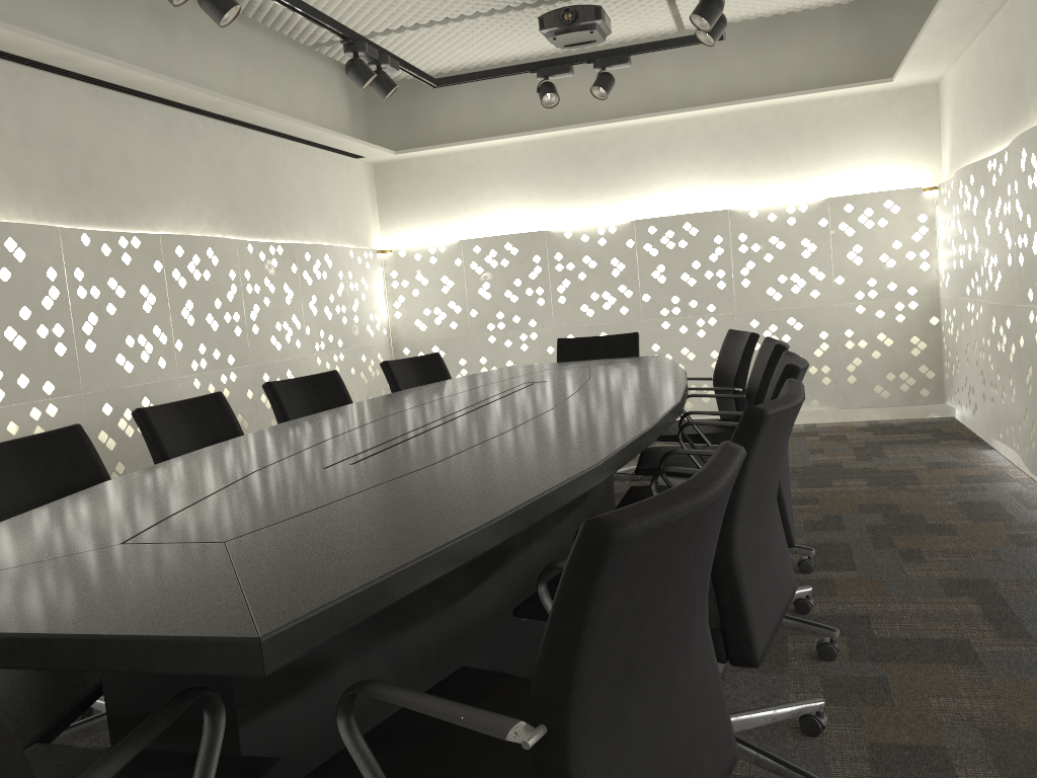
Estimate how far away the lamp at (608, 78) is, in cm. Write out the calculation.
Endpoints: (628, 54), (596, 98)
True size ≈ 26.1 cm
Size in pixels = sqrt((628 - 596)^2 + (98 - 54)^2) = 54 px
Focal length ≈ 900 px
Distance = focal length * true size / size in pixels = 900 * 26.1 / 54 = 435.0 cm
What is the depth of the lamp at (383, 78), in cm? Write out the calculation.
Endpoints: (392, 58), (381, 99)
True size ≈ 18.2 cm
Size in pixels = sqrt((392 - 381)^2 + (99 - 58)^2) = 42 px
Distance = focal length * true size / size in pixels = 900 * 18.2 / 42 = 390.0 cm
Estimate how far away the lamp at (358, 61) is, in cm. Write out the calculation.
Endpoints: (362, 40), (362, 90)
True size ≈ 20.4 cm
Size in pixels = 90 - 40 = 50 px
Distance = focal length * true size / size in pixels = 900 * 20.4 / 50 = 367.2 cm
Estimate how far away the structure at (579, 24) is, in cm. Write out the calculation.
Endpoints: (539, 30), (610, 21)
True size ≈ 37.0 cm
Size in pixels = sqrt((610 - 539)^2 + (30 - 21)^2) = 72 px
Distance = focal length * true size / size in pixels = 900 * 37.0 / 72 = 462.5 cm
